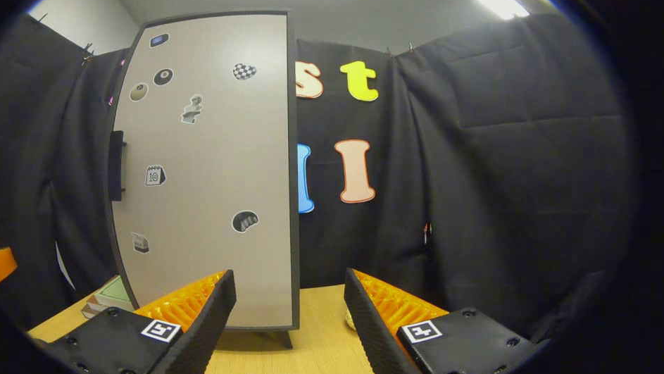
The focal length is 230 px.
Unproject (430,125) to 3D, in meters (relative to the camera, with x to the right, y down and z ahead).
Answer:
(0.432, -0.290, 0.866)

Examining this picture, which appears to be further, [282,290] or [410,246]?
[410,246]

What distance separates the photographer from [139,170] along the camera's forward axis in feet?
0.97

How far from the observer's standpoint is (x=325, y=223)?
3.074 feet

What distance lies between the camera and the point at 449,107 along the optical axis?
79.0 centimetres

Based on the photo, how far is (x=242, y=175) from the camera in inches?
13.84

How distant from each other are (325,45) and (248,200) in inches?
39.73

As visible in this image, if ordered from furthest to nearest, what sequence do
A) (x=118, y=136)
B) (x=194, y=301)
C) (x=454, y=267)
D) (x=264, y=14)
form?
1. (x=454, y=267)
2. (x=264, y=14)
3. (x=118, y=136)
4. (x=194, y=301)

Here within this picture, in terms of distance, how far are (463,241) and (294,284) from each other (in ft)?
2.29

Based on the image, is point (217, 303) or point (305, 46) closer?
point (217, 303)

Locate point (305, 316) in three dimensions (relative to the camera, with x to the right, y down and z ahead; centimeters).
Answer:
(-6.3, 46.4, 59.8)

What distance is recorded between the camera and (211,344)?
75 millimetres

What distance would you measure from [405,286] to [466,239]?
0.41m

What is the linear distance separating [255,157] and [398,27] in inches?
51.21

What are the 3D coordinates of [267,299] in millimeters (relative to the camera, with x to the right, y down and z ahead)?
(-117, 254, 379)

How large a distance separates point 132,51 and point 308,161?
771 millimetres

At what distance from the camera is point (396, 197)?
951mm

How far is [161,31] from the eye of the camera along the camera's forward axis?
27.5 centimetres

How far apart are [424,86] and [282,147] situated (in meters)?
0.84

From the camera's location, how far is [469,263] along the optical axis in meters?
0.72

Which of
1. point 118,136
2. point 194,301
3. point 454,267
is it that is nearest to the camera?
point 194,301

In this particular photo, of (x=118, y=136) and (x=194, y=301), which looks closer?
(x=194, y=301)

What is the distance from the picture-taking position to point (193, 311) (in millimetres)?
79
